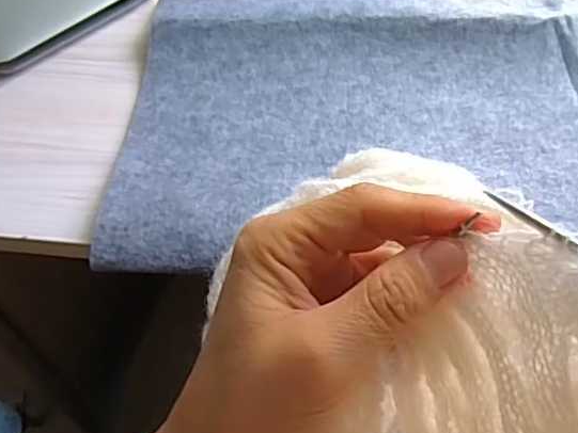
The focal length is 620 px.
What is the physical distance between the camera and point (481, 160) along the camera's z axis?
0.38m

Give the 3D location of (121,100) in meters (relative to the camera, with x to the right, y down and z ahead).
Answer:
(-0.119, -0.083, 0.434)

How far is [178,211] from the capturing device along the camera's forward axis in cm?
35.6

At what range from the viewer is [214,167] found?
38.2 centimetres

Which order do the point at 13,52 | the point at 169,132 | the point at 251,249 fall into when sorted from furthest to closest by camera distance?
the point at 13,52
the point at 169,132
the point at 251,249

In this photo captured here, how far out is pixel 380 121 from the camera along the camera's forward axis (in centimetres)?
40.5

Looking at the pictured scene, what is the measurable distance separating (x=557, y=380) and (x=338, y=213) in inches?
3.09

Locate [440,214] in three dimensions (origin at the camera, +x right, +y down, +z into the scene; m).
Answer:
(0.046, -0.001, 0.190)

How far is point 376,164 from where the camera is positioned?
0.31 meters

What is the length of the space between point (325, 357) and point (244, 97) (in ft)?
0.89

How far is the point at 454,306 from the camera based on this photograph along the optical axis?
19.8 centimetres

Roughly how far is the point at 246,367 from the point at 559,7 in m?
0.40

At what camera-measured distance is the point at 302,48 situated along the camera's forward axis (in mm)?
437

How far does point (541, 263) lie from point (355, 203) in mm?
57

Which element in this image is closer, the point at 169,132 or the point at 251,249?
the point at 251,249

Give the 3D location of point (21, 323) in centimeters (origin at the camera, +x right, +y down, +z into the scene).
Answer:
(-23.6, 9.2, 56.3)

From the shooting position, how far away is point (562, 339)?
0.581 feet

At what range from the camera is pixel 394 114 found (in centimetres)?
40.7

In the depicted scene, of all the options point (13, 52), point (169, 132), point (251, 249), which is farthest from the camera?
point (13, 52)

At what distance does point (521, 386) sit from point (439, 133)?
234 mm

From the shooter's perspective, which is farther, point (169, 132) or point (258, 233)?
point (169, 132)

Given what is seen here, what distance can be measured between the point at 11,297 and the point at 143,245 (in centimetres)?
25.2
